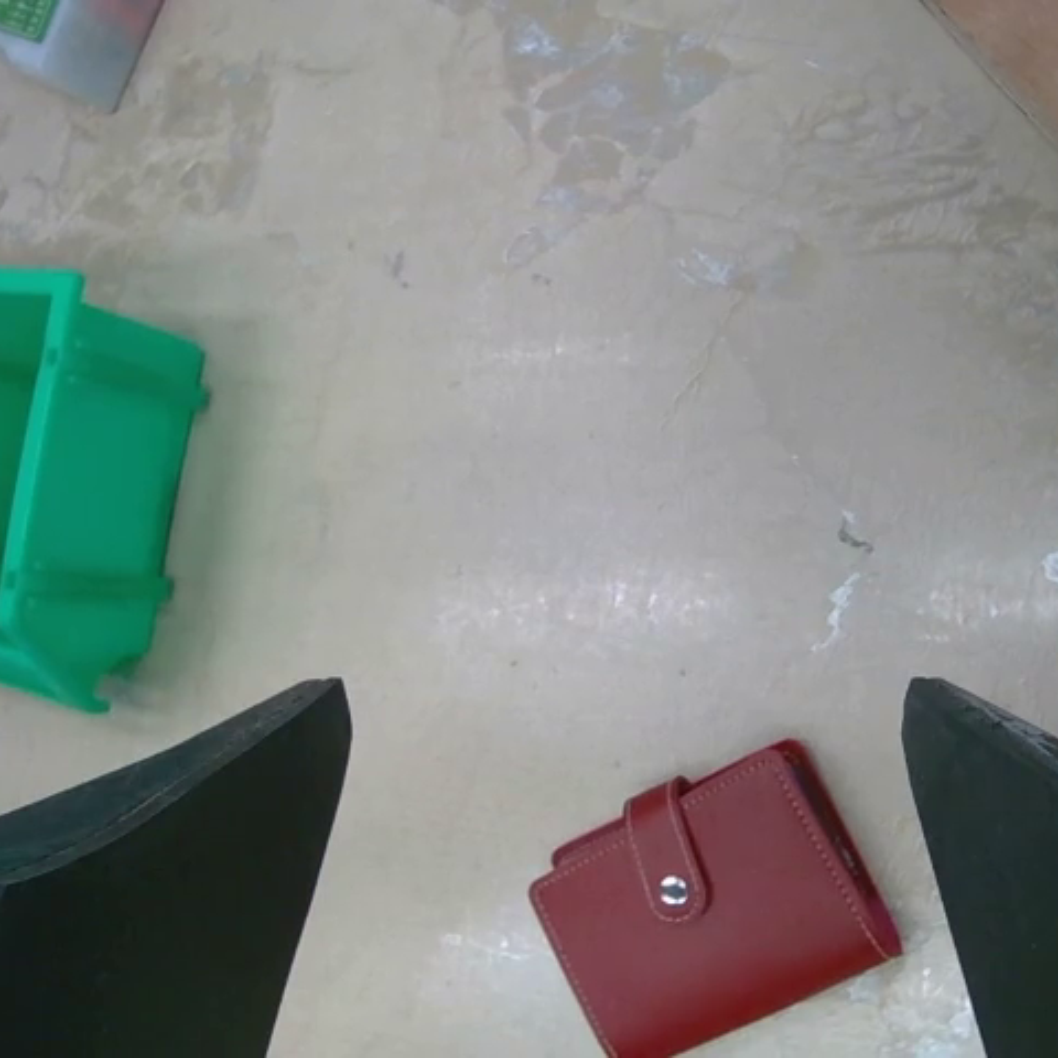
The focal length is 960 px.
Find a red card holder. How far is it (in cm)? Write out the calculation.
Location: (708, 904)
Edges: (565, 970), (848, 837)
Apparent span = sqrt((848 - 565)^2 + (970 - 837)^2) = 313 px
Real span: about 10.8 cm
Depth = focal length * real span / apparent span = 960 * 10.8 / 313 = 33.1 cm
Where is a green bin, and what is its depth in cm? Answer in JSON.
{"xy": [47, 417], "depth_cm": 37.0}
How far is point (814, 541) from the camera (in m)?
0.331
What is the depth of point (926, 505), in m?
0.318
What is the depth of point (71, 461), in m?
0.384
